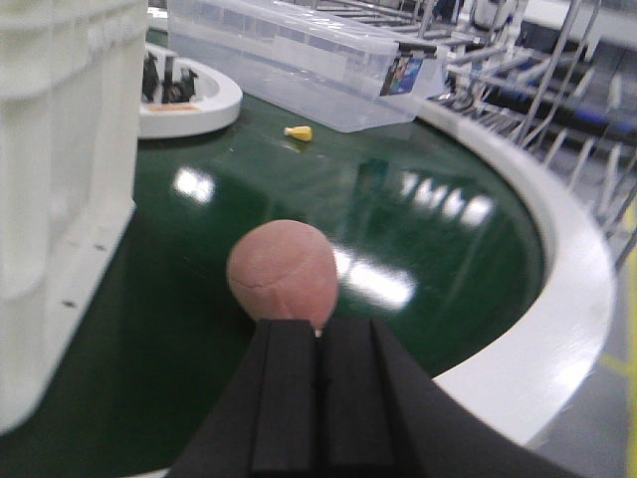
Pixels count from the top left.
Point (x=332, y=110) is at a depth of 0.910 m.
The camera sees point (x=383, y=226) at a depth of 0.580 m.
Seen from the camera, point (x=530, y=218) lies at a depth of 0.704 m.
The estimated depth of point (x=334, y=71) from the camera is 0.879 m.
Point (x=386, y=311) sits 0.426 m from the camera.
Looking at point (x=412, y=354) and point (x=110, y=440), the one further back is point (x=412, y=354).
